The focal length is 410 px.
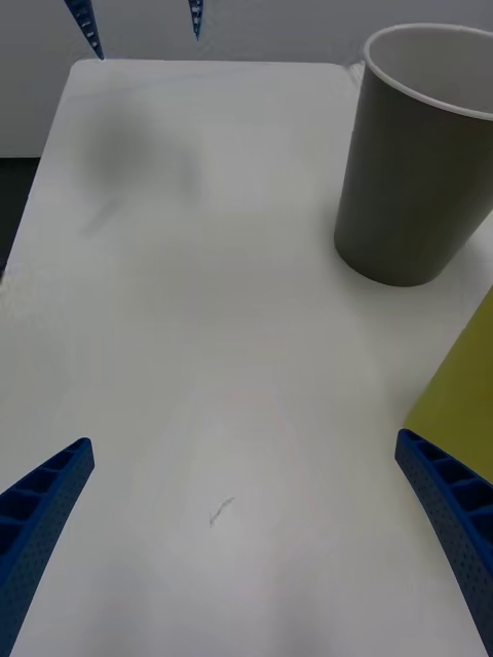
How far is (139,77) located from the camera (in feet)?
2.617

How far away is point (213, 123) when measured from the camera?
71.7 cm

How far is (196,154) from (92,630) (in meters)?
0.625

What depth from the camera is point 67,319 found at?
438mm

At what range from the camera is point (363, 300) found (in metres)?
0.497

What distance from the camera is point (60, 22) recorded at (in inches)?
54.48

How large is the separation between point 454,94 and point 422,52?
0.213 feet

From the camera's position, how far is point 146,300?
467 mm

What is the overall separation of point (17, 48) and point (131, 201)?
1382mm

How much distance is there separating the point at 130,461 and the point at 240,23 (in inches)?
57.58

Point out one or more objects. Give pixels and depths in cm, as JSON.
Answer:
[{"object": "gray bin", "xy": [416, 176], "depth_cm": 38.1}]

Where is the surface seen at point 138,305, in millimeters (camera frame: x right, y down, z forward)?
(-118, -30, 460)

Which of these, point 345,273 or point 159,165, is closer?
point 345,273

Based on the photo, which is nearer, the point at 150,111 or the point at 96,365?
the point at 96,365

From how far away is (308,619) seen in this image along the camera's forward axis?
30.2cm

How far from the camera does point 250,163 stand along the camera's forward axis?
2.139ft

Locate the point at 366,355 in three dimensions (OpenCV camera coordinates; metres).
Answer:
(0.137, 0.027, 0.448)

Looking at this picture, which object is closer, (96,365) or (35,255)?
(96,365)
